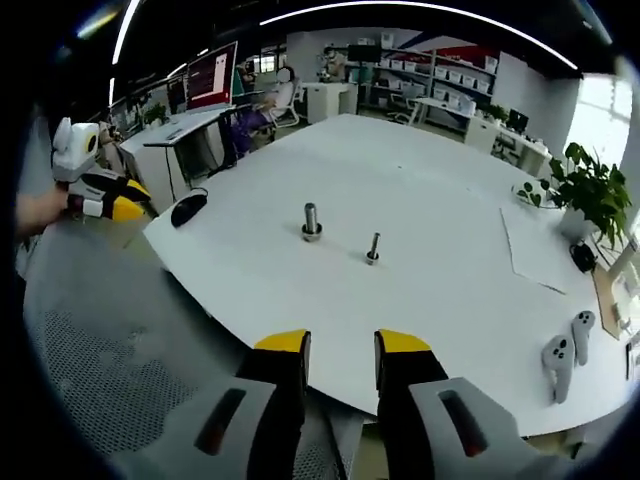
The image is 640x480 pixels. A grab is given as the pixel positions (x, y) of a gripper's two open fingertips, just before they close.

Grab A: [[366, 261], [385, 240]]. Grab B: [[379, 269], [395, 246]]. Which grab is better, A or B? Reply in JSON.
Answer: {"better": "A", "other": "misses"}

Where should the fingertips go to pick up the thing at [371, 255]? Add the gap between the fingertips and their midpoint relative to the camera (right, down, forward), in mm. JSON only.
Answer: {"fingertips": [[357, 248], [389, 248]], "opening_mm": 51, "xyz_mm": [63, 14, 323]}

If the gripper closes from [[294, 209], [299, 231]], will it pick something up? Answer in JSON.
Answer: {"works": false, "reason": "slips"}

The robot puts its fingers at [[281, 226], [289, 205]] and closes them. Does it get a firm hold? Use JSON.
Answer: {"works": false, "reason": "misses"}

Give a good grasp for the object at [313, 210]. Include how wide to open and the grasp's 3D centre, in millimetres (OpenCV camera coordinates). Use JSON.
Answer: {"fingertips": [[298, 224], [324, 218]], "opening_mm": 47, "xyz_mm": [-36, -31, 355]}

